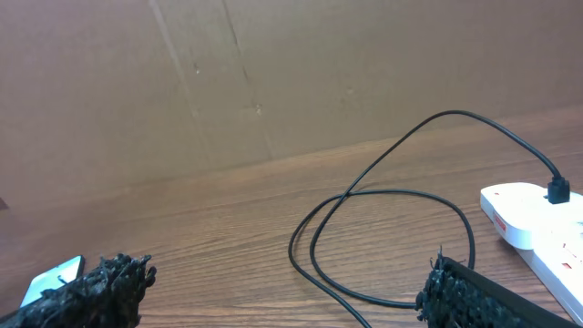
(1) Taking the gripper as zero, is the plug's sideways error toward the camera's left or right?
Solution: right
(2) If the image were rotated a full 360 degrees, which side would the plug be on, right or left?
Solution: right
